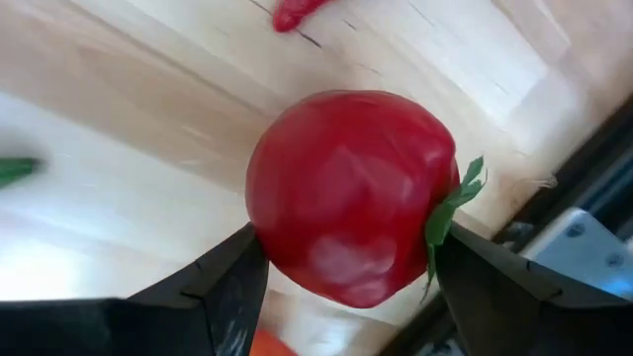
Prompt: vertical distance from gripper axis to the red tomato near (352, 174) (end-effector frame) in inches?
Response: That's 1.2 inches up, gripper frame.

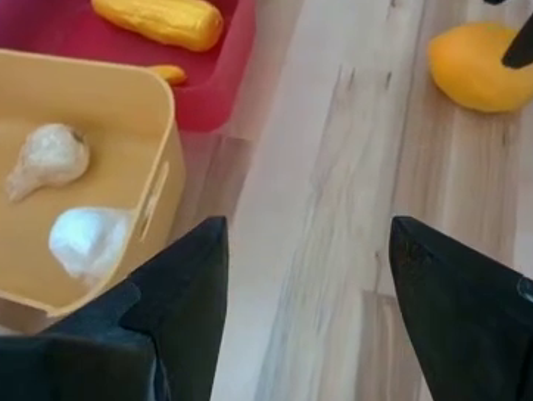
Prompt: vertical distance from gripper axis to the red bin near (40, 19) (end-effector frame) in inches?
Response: That's 1.1 inches up, gripper frame.

